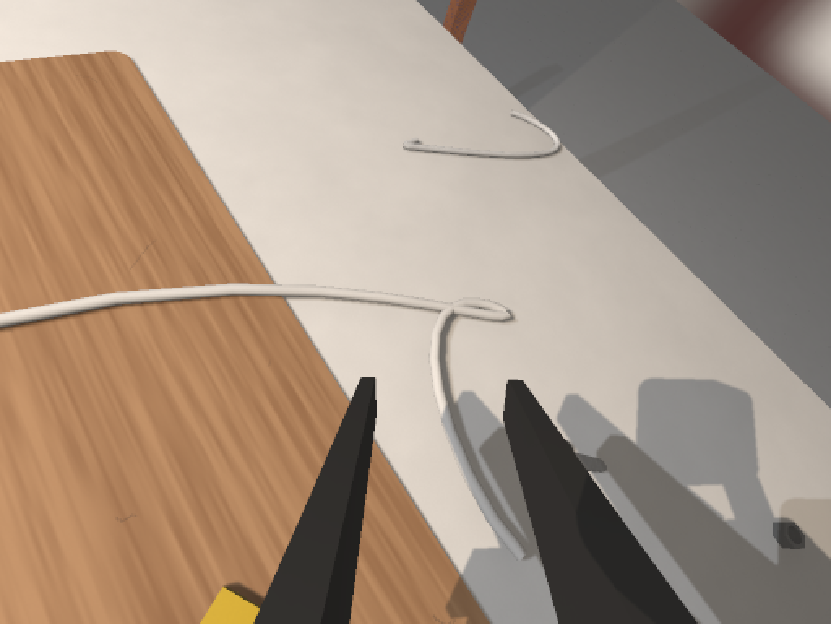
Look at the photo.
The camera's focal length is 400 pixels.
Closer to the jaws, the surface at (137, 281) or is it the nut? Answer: The surface at (137, 281) — that one's closer.
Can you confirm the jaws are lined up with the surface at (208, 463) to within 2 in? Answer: No.
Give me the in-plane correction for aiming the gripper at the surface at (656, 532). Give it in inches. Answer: Move 4.5 in right and 4.1 in down.
